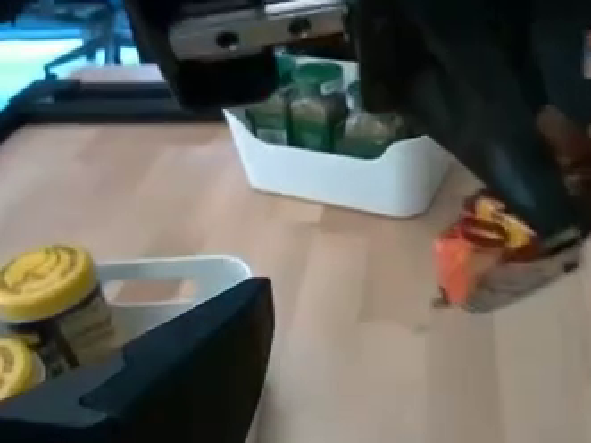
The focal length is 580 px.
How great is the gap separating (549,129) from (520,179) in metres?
0.014

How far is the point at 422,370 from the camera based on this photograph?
367mm

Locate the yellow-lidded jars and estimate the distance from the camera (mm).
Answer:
(47, 300), 304 mm

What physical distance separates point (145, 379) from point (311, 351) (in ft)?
1.093

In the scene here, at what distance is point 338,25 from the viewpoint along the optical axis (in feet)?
0.521

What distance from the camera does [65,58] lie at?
3.278m

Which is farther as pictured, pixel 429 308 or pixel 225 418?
pixel 429 308

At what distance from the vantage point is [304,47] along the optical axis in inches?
6.63

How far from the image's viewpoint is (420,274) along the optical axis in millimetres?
439

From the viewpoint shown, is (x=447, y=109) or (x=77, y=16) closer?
(x=447, y=109)

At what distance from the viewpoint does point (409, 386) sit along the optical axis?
0.358 meters

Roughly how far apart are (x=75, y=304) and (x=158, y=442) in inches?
10.15

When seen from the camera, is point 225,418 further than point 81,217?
No

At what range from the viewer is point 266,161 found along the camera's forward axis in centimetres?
52.5

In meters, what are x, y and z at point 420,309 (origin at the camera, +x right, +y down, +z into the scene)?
(0.090, 0.063, 0.408)

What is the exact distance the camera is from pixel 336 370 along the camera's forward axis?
37.8cm

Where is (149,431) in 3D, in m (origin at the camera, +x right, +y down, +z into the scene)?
(-0.016, 0.024, 0.070)

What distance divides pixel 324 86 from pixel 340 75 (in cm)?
1.7
